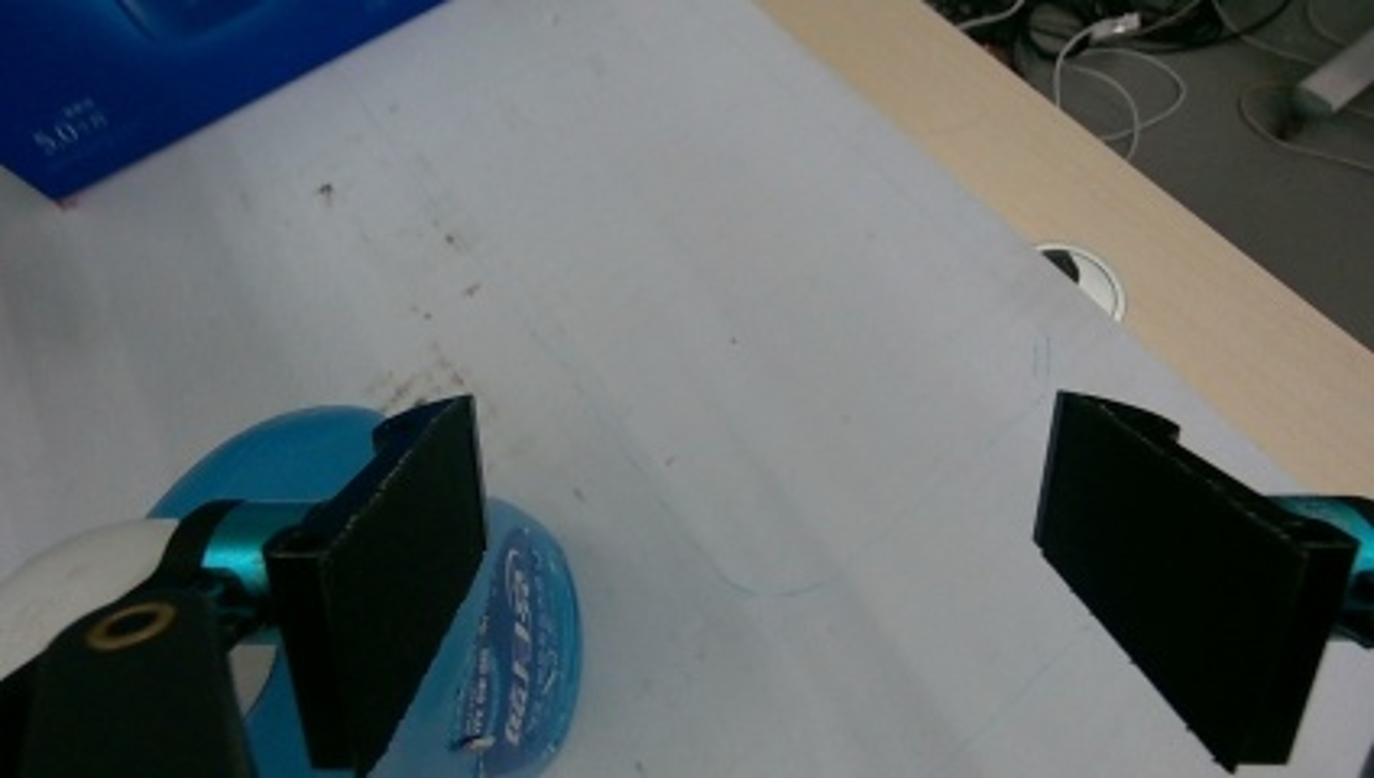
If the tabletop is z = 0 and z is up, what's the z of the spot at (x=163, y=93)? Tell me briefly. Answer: Its height is 2.6 centimetres.
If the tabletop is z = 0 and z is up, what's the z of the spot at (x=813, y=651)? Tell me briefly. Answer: It's 0.0 centimetres up.
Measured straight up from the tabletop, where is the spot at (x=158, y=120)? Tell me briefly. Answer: It's 1.5 centimetres up.
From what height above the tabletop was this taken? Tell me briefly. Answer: The camera is at 28.0 centimetres.
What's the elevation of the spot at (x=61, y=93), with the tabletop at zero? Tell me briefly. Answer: Its height is 4.7 centimetres.
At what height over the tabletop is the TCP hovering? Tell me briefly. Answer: The tips are 17.3 centimetres up.
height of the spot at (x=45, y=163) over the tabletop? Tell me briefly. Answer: Its height is 2.1 centimetres.
